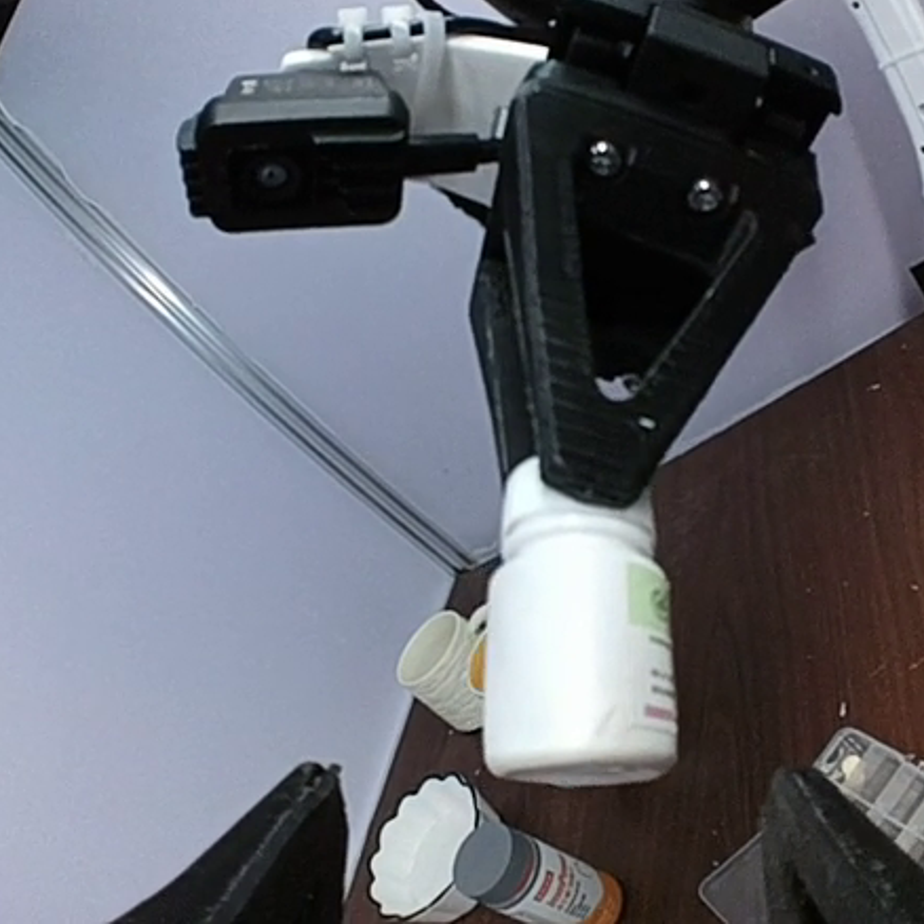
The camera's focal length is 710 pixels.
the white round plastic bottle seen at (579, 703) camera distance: 9 cm.
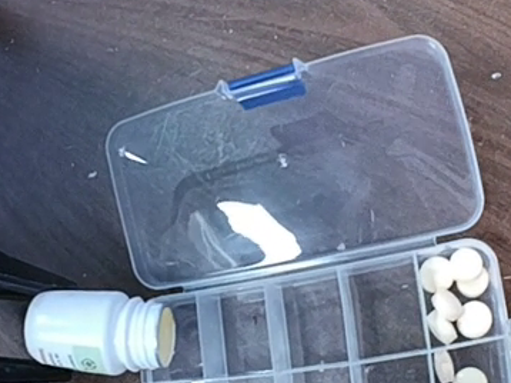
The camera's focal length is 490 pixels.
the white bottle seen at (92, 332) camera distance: 15 cm.
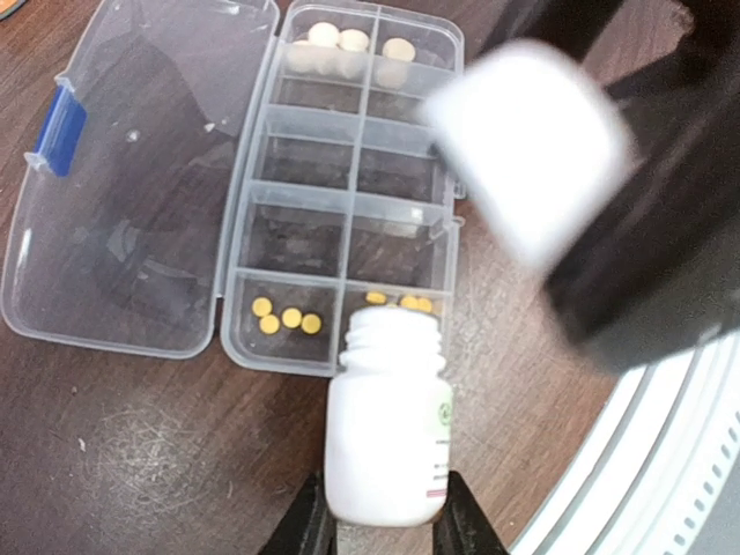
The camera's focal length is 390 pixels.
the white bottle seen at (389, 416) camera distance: 8 cm.
